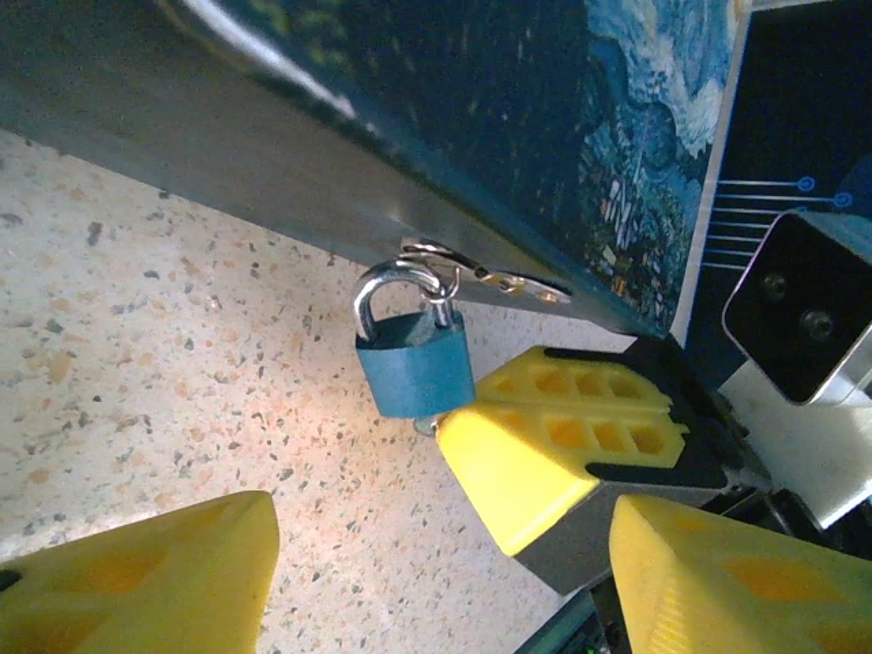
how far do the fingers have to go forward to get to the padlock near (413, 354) About 3.2 centimeters.
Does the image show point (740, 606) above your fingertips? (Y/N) N.
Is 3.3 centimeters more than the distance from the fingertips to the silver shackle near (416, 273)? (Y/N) N.
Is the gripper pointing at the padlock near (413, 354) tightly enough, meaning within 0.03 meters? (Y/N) Y.
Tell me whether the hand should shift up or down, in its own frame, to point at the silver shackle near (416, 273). Up.
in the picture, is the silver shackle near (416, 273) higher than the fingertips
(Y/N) Y.
